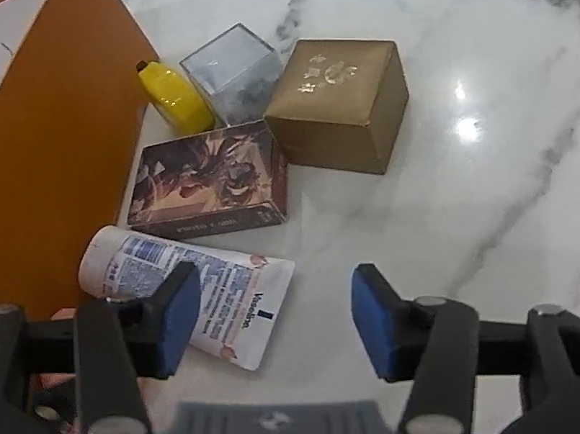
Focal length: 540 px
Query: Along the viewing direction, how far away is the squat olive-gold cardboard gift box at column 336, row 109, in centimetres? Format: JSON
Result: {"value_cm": 26.5}
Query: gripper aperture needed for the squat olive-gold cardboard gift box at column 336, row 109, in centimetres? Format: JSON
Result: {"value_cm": 7.2}
